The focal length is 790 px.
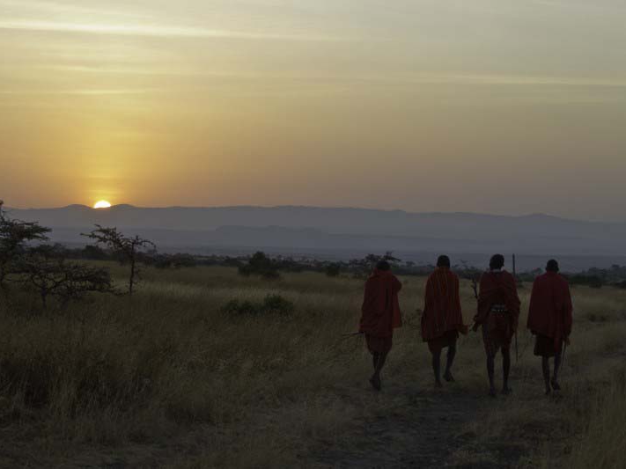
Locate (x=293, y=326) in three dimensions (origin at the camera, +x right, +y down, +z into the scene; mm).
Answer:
(-412, 1970, 16849)

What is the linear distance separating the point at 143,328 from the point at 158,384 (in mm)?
4042

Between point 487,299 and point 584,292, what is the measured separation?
38.4 meters

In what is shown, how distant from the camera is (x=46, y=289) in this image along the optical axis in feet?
52.1

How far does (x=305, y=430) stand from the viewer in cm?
895

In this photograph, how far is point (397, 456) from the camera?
8.30 meters

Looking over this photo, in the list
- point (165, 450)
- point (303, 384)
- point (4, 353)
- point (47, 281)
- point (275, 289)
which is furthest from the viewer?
point (275, 289)

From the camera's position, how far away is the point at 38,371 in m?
9.16

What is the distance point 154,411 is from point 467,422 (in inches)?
152

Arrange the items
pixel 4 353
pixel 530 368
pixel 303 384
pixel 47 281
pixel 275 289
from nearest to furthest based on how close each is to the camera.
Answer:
1. pixel 4 353
2. pixel 303 384
3. pixel 530 368
4. pixel 47 281
5. pixel 275 289

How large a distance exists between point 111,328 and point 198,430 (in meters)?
2.69

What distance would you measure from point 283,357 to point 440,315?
2.72m

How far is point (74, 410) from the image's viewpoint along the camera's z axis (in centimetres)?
864

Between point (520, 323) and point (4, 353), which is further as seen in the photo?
point (520, 323)

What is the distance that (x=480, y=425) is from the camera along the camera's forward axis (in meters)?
9.40

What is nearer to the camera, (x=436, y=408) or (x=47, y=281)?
(x=436, y=408)

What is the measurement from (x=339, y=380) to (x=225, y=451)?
15.6ft

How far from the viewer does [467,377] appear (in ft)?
41.8

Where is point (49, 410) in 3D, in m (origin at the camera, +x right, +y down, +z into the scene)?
(-2.79, 1.86, 8.40)

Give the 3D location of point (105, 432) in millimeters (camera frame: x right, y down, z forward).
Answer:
(-2093, 1996, 7987)

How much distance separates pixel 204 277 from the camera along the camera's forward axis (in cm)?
3552

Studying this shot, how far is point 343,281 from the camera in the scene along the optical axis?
4067 centimetres
